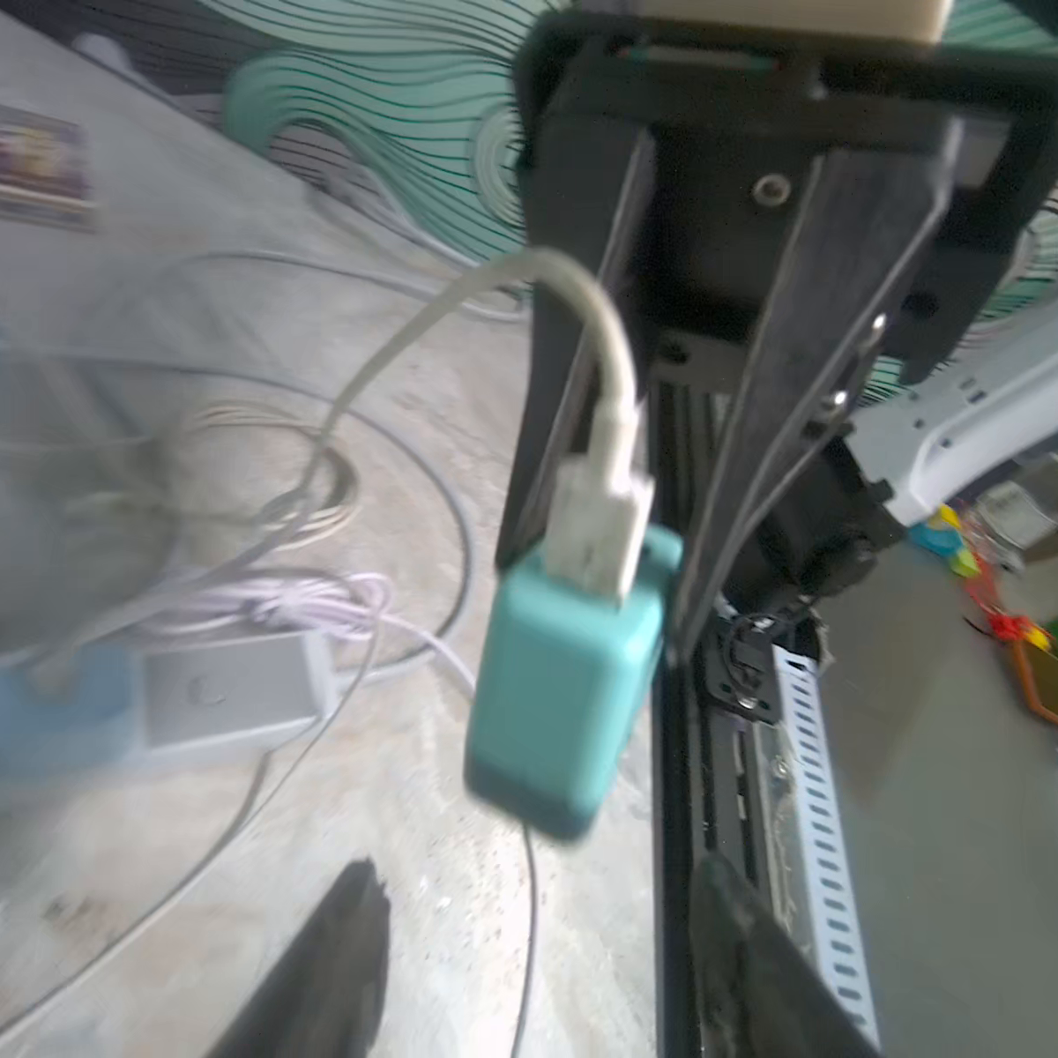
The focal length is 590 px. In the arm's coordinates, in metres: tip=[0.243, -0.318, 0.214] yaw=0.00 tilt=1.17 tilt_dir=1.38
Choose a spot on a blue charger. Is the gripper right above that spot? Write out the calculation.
Blue charger: pixel (48, 704)
Going straight down, the gripper lands at: (326, 974)
Offset right in the image: about -0.115 m
Offset up in the image: about 0.062 m
Image right, in the arm's axes = (cos(yaw), sin(yaw)) = (cos(0.00), sin(0.00)) = (1.000, 0.000)
Image up, in the arm's axes = (-sin(yaw), cos(yaw)) = (0.000, 1.000)
Move = offset right * image right + offset up * image up = -0.115 * (1.000, 0.000) + 0.062 * (0.000, 1.000) = (-0.115, 0.062) m
New position = tip + move = (0.243, -0.318) + (-0.115, 0.062) = (0.128, -0.256) m
Distance to move = sqrt((-0.115)^2 + 0.062^2) = 0.131 m
Lined up (within 0.02 m)? 0.131 >= 0.02, so no
